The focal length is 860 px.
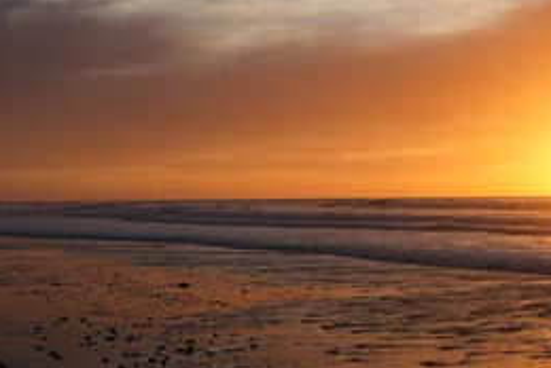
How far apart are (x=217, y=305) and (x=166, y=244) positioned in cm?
2784

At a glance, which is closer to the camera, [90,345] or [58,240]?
[90,345]

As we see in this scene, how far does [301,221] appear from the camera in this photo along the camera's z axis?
7814 centimetres

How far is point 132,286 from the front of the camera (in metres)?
26.6

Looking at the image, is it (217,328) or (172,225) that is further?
(172,225)

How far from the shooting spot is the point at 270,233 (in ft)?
186

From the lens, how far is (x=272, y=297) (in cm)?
2359

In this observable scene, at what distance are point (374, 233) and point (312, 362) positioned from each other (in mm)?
40106

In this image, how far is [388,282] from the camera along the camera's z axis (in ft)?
88.3

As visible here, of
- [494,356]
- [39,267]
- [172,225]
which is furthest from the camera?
[172,225]

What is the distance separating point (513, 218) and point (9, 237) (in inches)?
1596

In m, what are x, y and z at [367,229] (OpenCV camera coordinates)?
(6.47, 3.21, 59.66)

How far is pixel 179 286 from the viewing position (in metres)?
26.5

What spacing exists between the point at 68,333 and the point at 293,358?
17.4ft

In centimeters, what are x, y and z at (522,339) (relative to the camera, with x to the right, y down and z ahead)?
(476, 301, 1606)

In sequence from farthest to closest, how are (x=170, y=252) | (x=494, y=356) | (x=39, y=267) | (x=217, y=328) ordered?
1. (x=170, y=252)
2. (x=39, y=267)
3. (x=217, y=328)
4. (x=494, y=356)

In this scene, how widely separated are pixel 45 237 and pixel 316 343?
42.8 metres

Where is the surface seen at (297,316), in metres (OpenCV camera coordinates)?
(0.53, 3.09, 19.84)

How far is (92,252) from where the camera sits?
4188cm

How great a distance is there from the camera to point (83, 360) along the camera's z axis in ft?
48.1

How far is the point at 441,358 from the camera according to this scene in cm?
1431

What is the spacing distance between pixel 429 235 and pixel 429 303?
94.8 ft

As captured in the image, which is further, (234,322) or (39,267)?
(39,267)
